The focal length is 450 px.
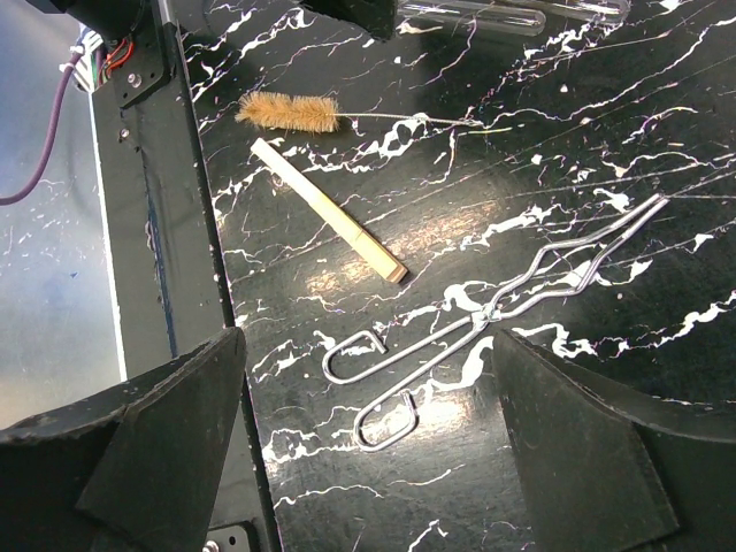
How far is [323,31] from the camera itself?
0.377m

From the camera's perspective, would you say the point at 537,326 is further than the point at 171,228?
No

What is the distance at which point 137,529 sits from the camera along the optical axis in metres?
0.082

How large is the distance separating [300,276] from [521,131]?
7.41 inches

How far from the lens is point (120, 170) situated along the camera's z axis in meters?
0.455

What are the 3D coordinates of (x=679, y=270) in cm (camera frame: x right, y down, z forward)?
(16.9, -0.6, 24.6)

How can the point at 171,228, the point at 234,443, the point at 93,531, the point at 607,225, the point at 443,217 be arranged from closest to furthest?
the point at 93,531
the point at 607,225
the point at 443,217
the point at 234,443
the point at 171,228

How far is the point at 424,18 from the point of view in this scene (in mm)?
338

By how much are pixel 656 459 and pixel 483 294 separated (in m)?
0.228

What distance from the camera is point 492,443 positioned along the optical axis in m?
0.272

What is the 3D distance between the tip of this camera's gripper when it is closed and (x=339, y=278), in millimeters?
188

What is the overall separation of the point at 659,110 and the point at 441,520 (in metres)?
0.280

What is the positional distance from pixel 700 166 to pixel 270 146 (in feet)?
0.998

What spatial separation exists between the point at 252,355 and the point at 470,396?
0.174 m

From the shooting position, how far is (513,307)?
0.917ft

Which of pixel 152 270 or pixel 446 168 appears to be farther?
pixel 152 270

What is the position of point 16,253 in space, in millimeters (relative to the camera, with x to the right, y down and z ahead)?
(-410, -32, 513)

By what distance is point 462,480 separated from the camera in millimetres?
276

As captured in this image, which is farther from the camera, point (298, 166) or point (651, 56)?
point (298, 166)

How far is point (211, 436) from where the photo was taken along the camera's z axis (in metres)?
0.118

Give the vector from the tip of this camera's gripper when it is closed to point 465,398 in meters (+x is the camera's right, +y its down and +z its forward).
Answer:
(0.060, 0.055, 0.134)

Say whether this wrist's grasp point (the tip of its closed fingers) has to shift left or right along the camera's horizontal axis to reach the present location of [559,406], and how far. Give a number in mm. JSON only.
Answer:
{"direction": "right", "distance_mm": 42}

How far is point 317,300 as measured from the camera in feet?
1.112

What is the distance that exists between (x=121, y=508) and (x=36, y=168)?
594mm

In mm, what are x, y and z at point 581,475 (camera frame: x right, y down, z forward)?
(40, 38, 87)

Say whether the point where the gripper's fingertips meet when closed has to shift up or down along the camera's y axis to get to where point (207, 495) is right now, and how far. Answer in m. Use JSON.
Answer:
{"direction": "down", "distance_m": 0.036}

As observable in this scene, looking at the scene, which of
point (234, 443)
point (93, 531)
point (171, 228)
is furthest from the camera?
point (171, 228)
